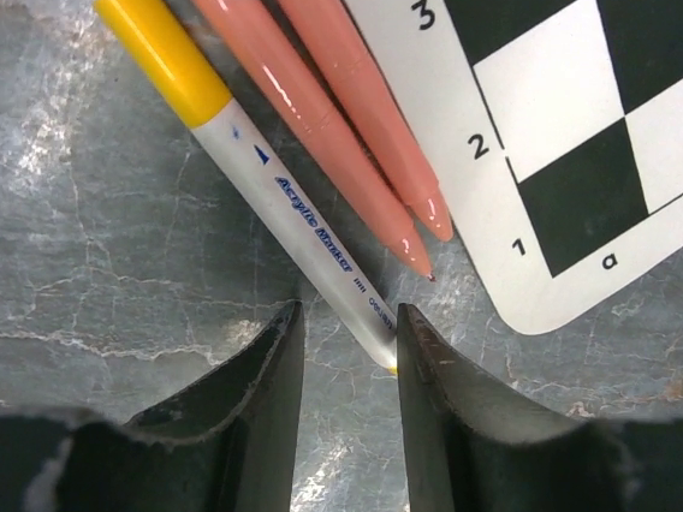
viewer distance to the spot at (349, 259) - 0.139 m
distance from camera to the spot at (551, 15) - 0.129 m
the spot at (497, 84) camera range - 0.134 m
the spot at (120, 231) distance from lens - 0.130 m
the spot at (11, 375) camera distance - 0.140 m
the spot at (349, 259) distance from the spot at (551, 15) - 0.081 m
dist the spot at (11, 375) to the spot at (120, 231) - 0.052 m
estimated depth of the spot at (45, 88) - 0.113 m
